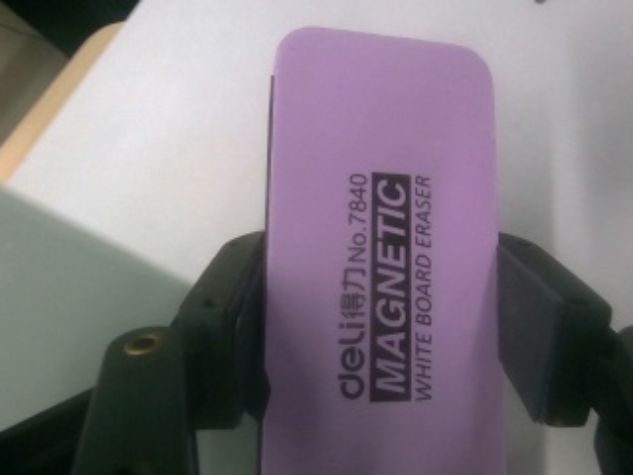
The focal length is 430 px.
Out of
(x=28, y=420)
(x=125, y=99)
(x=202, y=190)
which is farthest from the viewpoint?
(x=125, y=99)

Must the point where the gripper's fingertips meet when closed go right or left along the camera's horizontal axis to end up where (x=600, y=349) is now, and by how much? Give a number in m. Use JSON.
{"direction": "right", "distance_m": 0.029}

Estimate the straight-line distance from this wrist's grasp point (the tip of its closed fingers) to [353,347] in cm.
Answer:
4.0

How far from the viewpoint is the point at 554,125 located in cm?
16.2

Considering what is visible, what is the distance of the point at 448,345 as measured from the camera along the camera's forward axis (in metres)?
0.08

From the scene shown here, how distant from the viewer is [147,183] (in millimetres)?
245

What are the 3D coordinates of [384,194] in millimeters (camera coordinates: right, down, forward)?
(13, -8, 79)

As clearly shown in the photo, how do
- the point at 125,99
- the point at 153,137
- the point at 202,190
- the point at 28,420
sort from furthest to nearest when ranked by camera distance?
the point at 125,99, the point at 153,137, the point at 202,190, the point at 28,420

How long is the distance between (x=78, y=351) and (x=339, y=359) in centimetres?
4.9

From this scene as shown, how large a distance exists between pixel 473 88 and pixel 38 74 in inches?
52.38

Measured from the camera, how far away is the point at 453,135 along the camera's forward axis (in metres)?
0.08

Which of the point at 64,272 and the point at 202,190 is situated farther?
the point at 202,190

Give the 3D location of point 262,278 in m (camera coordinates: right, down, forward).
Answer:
(-0.010, 0.008, 0.082)

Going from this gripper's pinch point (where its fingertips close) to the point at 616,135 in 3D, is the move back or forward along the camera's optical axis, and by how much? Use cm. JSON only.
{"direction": "forward", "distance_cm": 3.8}

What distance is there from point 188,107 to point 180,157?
45 millimetres

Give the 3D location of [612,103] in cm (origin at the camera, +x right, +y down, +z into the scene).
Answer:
(11.3, -5.1, 15.7)

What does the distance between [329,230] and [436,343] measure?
28mm

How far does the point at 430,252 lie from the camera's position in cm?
7.9

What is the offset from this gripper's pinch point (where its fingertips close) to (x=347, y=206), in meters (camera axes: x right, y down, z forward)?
(-0.009, -0.012, -0.033)

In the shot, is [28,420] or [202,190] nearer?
[28,420]

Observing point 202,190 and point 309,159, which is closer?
point 309,159

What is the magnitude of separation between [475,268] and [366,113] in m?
0.04

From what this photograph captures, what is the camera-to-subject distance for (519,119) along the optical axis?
0.17m

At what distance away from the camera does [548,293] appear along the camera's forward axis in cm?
6.6

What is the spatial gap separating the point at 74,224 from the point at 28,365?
0.646 feet

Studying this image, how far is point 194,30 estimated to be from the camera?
1.075 feet

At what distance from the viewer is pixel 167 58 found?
1.049 ft
